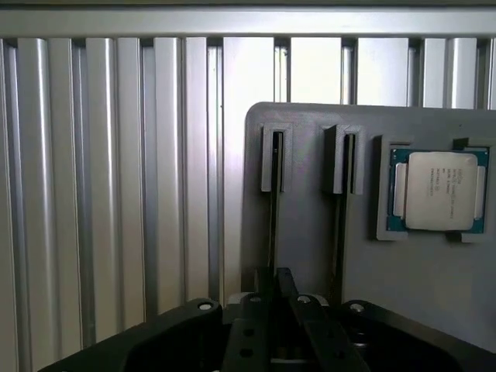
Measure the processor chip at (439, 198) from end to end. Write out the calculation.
Actual size ≈ 4.2 cm
Endpoints: (438, 230), (443, 152)
Size in pixels = √((443 − 438)² + (230 − 152)²) = 78 px
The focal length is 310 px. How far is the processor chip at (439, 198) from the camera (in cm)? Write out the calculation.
Depth = focal length × actual size / size in pixels = 310 × 4.2 / 78 = 16.7 cm
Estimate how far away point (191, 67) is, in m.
0.18
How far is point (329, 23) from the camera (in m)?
0.18
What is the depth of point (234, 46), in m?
0.18
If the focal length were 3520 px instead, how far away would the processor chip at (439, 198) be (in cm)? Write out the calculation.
Depth = focal length × actual size / size in pixels = 3520 × 4.2 / 78 = 189.5 cm
